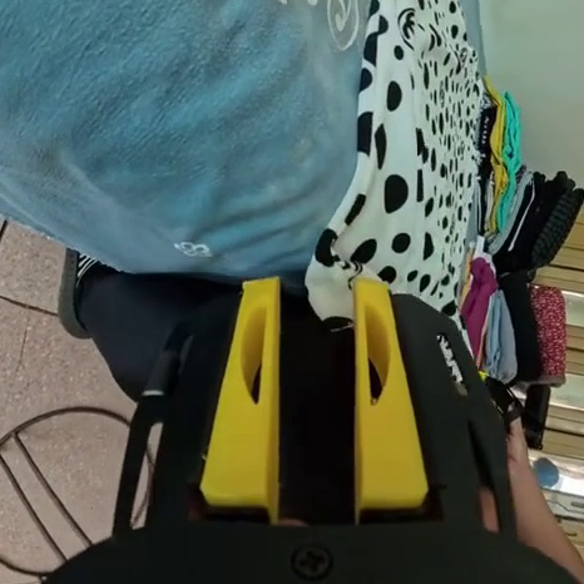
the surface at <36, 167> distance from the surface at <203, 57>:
106 mm
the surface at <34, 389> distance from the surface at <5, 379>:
76 mm
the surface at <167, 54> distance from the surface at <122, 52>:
17 mm
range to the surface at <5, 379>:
605 mm
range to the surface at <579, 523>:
1266 mm
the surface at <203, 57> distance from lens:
118 mm
